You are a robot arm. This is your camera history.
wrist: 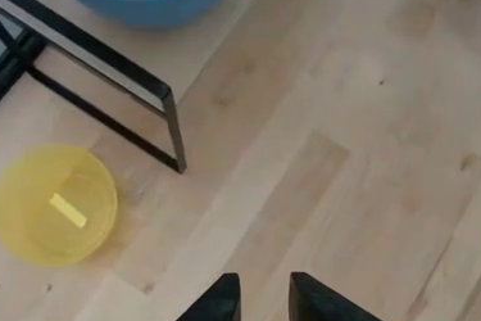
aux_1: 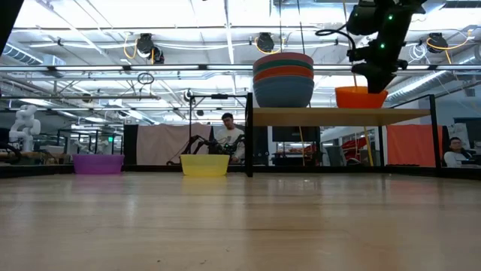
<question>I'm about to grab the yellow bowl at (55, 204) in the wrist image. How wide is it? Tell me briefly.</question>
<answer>Somewhere near 123 mm.</answer>
